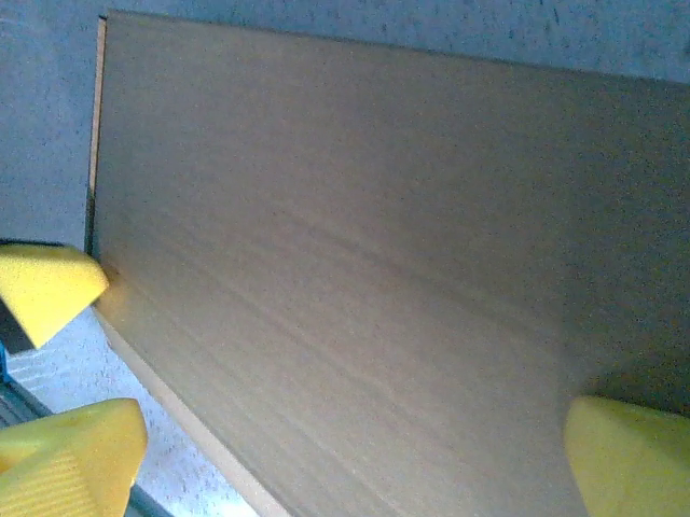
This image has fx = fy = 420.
If you measured from the camera, would the point at (644, 256) or the point at (257, 83) be closer?
Going with the point at (644, 256).

Between the point at (309, 485) and the point at (114, 313), what's closest to the camera?
It's the point at (309, 485).

Let me know the depth of the point at (133, 382).
34.7 cm.

The point at (353, 418) — depth?
About 12.9 cm.

Range to the point at (8, 299)?
The camera is 21.5 cm from the point at (8, 299).

distance from the point at (353, 418) to the point at (8, 299)?
The distance is about 19.8 cm.

